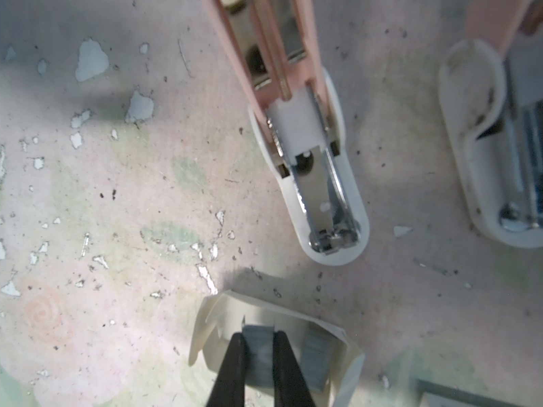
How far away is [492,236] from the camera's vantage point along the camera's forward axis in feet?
0.280

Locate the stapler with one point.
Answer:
(323, 197)

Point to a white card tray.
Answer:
[207,317]

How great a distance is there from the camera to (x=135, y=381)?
0.405 ft

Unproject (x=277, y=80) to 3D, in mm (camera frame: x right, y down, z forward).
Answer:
(2, -35, 72)

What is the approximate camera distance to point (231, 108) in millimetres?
102

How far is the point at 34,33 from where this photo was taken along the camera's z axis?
0.115 meters

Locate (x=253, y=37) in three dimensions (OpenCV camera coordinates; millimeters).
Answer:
(-5, -41, 63)

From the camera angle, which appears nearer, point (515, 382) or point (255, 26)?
point (255, 26)

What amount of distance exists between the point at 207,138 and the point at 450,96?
0.303ft

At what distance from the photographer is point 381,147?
0.094 meters

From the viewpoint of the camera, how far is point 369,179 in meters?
0.096

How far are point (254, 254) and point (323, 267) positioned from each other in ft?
0.103

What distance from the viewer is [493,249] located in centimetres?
9.1

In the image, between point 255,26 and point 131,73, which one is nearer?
point 255,26

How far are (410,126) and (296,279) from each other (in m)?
0.073

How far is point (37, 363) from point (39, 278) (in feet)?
0.185

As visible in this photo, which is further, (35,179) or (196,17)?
(35,179)

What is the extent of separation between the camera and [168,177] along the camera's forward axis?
0.360 feet
